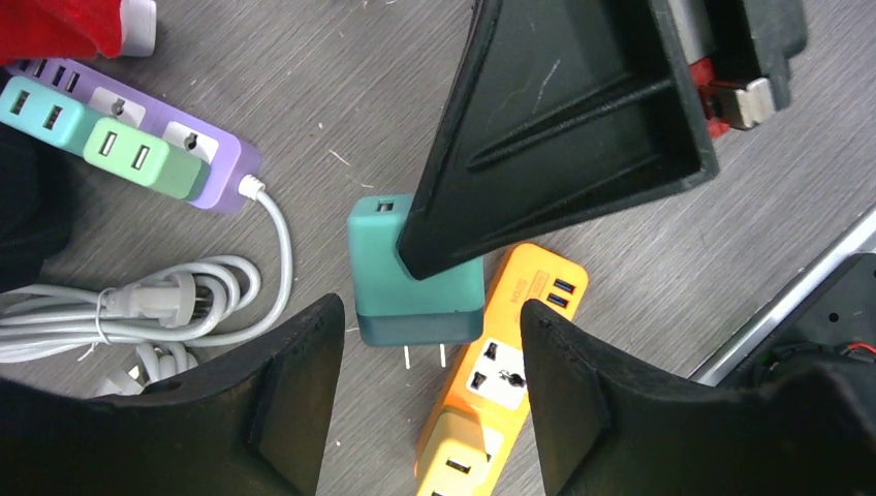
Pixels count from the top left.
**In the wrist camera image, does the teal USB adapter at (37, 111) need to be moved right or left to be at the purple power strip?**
Right

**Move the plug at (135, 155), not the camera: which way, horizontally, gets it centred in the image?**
Right

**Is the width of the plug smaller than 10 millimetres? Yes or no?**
No

